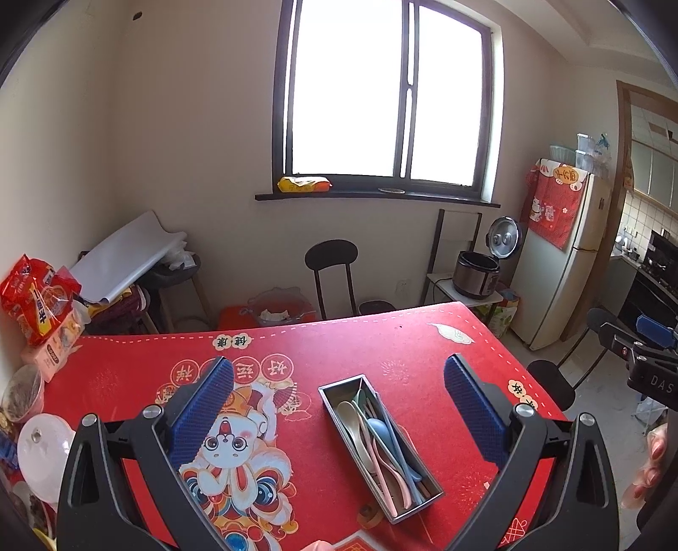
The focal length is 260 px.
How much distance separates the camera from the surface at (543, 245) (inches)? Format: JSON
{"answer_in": 55.4}
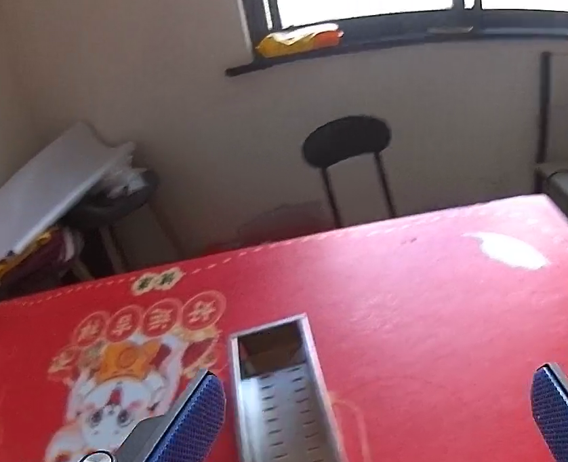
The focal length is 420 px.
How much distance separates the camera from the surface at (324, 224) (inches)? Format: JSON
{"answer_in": 56.0}
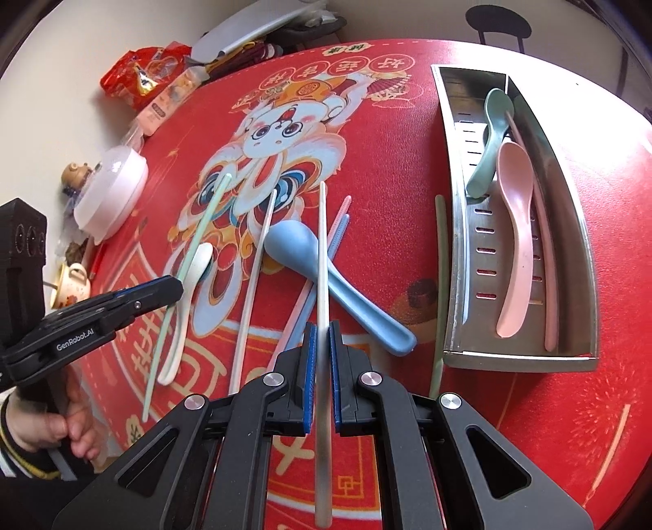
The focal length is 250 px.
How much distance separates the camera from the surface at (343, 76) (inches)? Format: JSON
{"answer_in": 11.6}
